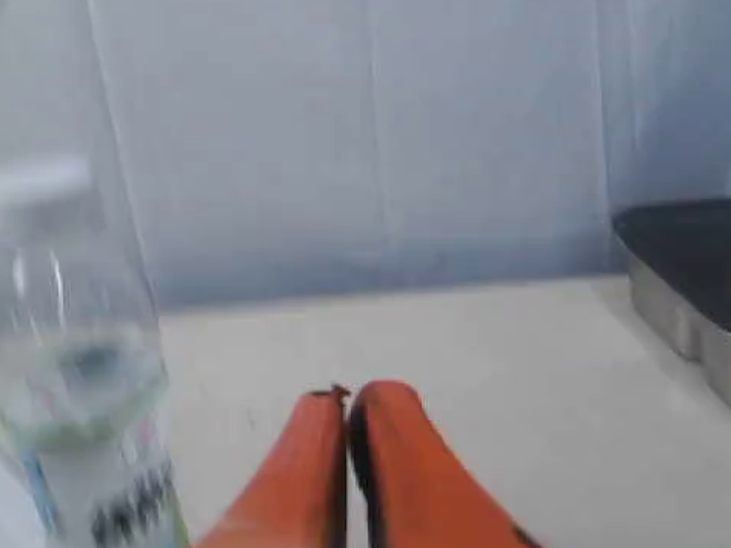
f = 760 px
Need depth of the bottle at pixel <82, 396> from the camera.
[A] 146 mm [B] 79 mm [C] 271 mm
[C]
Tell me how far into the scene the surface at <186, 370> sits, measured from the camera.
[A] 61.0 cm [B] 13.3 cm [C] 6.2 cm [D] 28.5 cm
[A]
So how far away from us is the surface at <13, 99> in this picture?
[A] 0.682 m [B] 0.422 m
[A]
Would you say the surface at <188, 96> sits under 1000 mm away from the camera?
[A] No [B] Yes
[B]
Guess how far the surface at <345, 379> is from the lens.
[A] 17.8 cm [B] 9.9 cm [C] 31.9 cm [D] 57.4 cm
[D]
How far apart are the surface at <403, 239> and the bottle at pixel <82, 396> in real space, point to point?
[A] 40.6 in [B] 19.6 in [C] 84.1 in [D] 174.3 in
[B]
